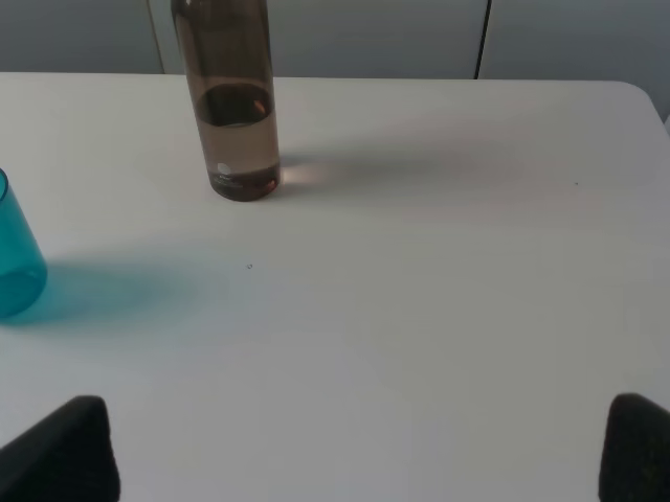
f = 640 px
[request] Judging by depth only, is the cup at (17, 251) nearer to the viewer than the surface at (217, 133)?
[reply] yes
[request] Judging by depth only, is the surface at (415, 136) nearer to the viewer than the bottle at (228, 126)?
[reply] no
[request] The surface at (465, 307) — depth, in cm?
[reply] roughly 47.3cm
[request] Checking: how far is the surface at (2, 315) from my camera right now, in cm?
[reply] roughly 45.7cm
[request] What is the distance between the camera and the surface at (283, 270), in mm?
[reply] roughly 494mm
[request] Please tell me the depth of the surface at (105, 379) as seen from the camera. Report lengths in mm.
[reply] roughly 429mm
